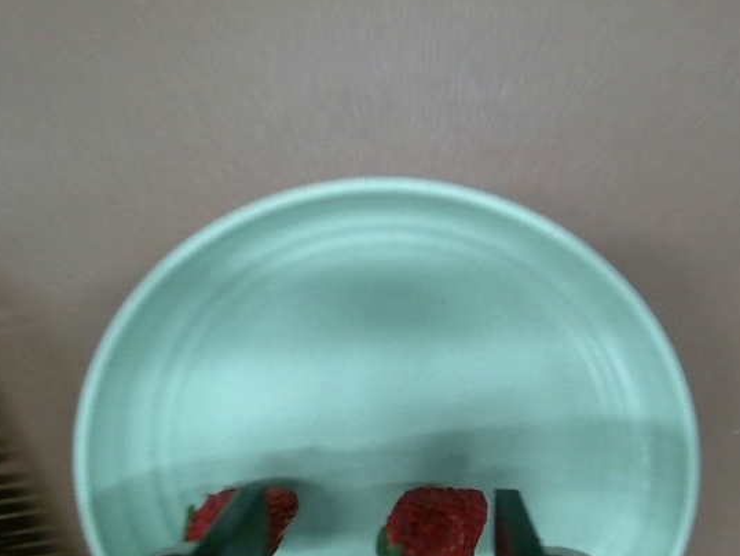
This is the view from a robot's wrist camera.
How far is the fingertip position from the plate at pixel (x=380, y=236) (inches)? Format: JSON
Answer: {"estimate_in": 3.4}
